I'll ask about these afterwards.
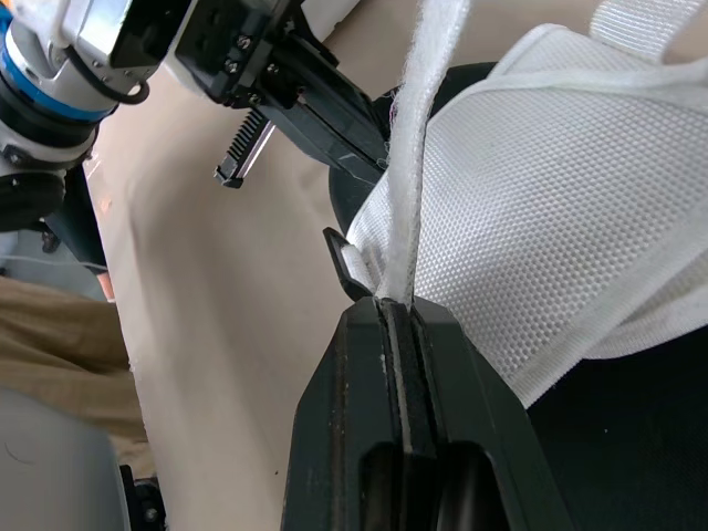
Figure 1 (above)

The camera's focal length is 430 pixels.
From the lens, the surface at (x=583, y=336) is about 10.4 centimeters away.
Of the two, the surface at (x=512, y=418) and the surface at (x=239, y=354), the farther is the surface at (x=239, y=354).
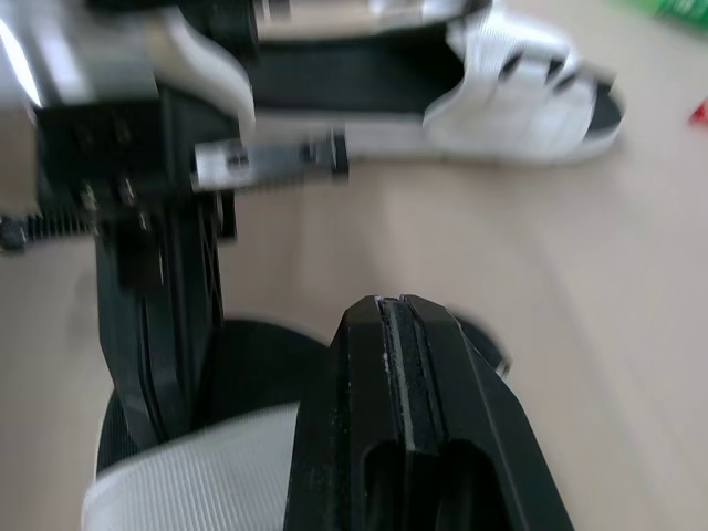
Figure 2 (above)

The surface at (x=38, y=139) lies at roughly 10.1 centimeters from the camera.
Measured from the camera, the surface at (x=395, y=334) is 7.2 centimeters away.
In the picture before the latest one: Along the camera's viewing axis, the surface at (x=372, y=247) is 15.3 centimeters out.
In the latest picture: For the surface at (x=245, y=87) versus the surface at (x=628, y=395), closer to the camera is the surface at (x=245, y=87).
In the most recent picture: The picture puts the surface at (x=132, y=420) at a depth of 11.7 centimeters.
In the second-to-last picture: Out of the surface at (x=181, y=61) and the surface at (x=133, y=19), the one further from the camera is the surface at (x=181, y=61).
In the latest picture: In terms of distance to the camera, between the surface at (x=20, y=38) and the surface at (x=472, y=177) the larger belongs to the surface at (x=472, y=177).
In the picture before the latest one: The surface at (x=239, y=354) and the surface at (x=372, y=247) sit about 11.3 centimeters from each other.
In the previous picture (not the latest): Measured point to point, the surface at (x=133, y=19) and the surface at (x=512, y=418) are 15.9 centimeters apart.
